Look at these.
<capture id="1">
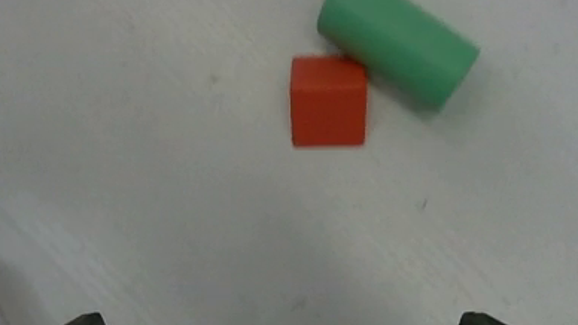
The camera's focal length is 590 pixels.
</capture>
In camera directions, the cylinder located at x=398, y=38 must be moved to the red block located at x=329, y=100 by 1.0 in left, 0.8 in down and 0.3 in forward.
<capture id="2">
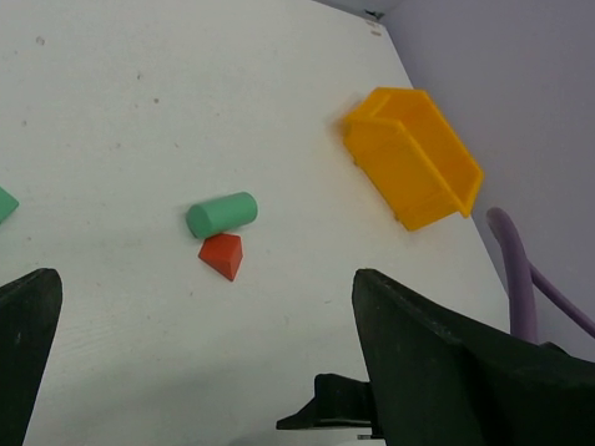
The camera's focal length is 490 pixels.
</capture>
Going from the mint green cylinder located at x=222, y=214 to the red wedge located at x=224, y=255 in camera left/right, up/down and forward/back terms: 0.0 in right, 1.4 in down and 0.1 in forward.
